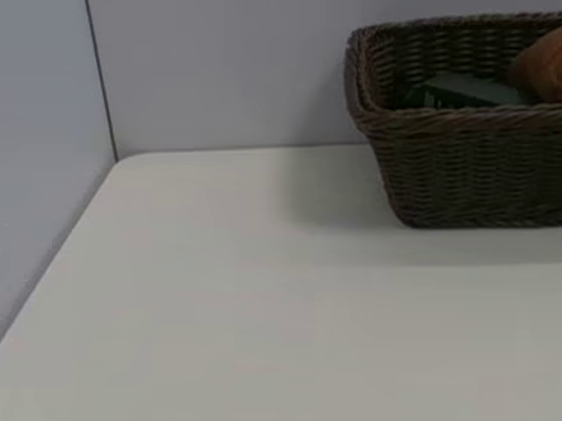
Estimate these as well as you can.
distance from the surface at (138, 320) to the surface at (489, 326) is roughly 21.7 cm
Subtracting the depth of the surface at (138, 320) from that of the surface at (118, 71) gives 20.8 cm.
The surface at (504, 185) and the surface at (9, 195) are 33.2 cm apart.
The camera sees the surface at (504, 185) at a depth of 55.4 cm.
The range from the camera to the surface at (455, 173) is 54.8 cm.
